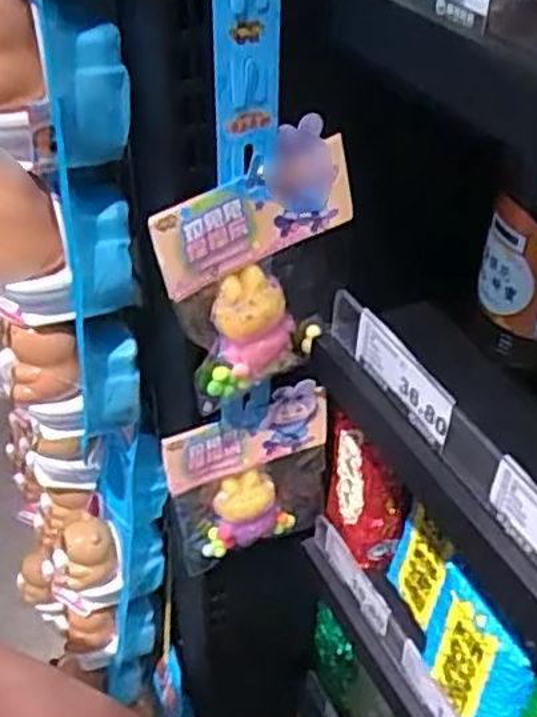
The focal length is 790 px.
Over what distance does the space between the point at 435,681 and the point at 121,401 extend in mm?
296

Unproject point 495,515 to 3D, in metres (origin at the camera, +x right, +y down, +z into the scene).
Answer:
(0.119, 0.082, 0.413)

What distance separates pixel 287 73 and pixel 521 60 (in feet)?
0.59

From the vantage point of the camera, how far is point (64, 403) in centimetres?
56.4

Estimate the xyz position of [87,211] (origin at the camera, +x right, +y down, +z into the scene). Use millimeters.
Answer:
(-116, -94, 504)

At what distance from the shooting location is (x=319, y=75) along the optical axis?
0.43 m

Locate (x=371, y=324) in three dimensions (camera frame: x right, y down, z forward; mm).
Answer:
(63, -21, 482)

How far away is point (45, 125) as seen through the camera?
0.44 m

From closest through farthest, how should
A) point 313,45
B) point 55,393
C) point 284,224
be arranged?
point 313,45, point 284,224, point 55,393

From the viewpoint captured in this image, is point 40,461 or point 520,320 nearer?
point 520,320

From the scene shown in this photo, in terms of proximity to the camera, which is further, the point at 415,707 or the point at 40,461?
the point at 40,461

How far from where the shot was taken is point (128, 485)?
69.3 cm

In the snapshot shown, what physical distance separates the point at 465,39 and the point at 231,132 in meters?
0.15

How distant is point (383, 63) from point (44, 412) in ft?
1.14

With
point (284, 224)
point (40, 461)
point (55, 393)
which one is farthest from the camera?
point (40, 461)

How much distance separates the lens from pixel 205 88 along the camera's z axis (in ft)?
1.37

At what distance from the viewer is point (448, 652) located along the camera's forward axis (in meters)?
0.52

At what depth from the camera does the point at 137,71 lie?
0.44 metres

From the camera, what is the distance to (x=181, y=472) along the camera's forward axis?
22.49 inches

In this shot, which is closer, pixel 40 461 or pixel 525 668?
pixel 525 668

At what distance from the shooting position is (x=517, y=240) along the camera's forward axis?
1.472 ft

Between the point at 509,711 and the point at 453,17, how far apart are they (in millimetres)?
400

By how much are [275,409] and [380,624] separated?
0.18 meters
